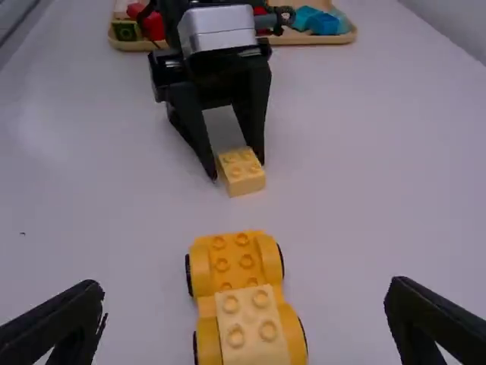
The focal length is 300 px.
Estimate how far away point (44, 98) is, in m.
0.33
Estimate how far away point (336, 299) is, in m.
0.20
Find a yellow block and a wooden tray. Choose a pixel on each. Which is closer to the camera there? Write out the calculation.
Yellow block: at (241, 172), depth ≈ 24.7 cm
Wooden tray: at (292, 37), depth ≈ 43.9 cm
Comparison: 24.7 < 43.9
Closer to the camera: yellow block
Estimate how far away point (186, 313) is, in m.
0.19
